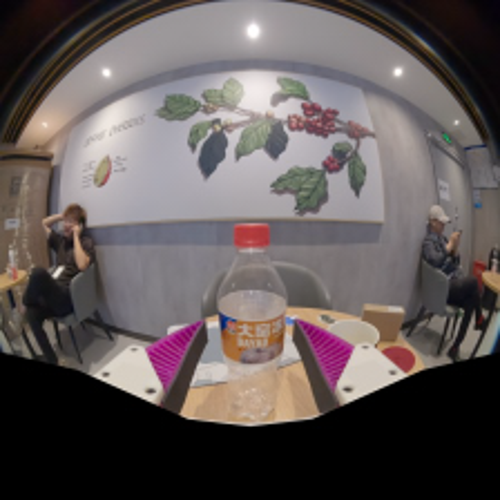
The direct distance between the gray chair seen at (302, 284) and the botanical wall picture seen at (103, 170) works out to 170.3 centimeters.
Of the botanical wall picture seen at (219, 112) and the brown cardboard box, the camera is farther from the botanical wall picture.
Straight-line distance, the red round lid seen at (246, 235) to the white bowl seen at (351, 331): 24.9 centimeters.
